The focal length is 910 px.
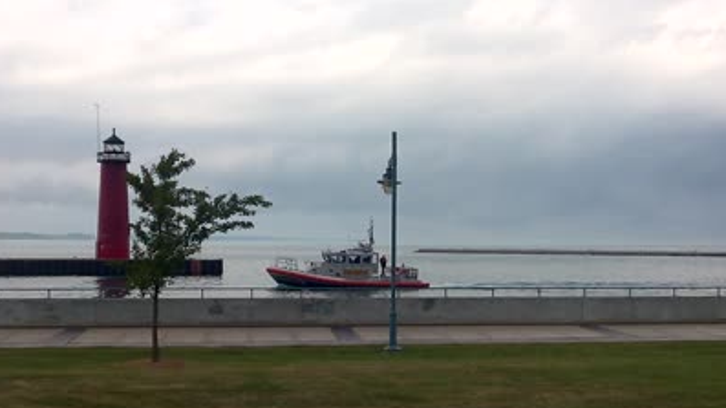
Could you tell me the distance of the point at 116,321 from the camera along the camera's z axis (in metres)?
33.0

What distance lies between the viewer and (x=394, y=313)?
26121 millimetres

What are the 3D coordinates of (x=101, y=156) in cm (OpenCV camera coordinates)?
(-1980, -358, 6887)

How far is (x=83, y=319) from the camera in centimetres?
3293

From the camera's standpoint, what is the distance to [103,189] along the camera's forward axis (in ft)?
228

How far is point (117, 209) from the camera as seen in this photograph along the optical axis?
6979 cm

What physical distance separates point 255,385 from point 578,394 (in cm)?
573

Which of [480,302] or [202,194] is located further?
[480,302]

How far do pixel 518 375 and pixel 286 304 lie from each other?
670 inches

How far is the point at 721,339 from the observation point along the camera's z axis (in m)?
28.7

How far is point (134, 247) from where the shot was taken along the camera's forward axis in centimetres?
2372

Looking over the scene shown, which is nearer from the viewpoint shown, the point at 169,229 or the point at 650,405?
the point at 650,405

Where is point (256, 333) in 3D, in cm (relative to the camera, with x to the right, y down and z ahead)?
(-361, 443, 3078)

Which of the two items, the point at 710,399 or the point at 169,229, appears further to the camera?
the point at 169,229

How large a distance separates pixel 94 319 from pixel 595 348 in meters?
17.9

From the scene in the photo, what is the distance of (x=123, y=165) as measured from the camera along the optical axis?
6979 cm

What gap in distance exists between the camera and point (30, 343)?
2784 centimetres

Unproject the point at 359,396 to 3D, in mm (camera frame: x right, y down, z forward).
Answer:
(-61, 3221, 15108)

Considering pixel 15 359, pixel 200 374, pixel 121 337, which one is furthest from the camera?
pixel 121 337

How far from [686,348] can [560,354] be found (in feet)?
14.0

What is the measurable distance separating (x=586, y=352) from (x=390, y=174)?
24.7 feet

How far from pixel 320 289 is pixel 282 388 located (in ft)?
205

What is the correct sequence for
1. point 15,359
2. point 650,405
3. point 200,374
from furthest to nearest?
point 15,359 → point 200,374 → point 650,405
